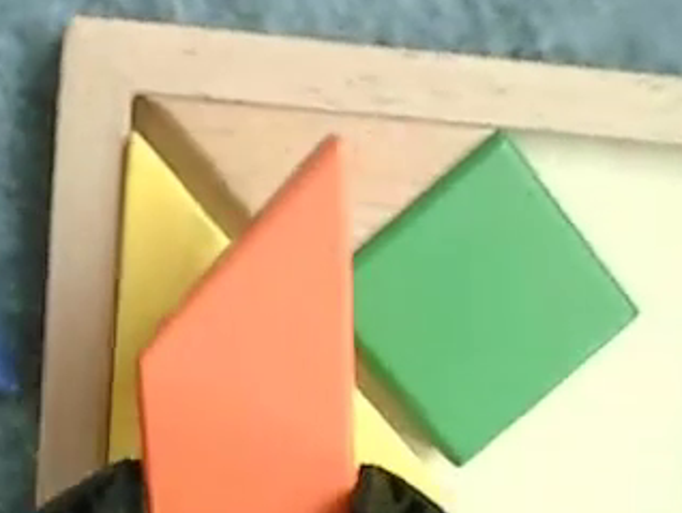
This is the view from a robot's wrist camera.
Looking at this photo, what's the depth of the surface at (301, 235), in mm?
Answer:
107 millimetres.
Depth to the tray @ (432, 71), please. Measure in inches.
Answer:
5.4 inches.
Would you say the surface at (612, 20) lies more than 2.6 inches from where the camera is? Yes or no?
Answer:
Yes.
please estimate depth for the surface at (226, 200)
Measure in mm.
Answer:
131 millimetres.
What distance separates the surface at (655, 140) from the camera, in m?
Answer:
0.145 metres.
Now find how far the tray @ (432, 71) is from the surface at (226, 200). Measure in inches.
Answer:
1.3 inches.
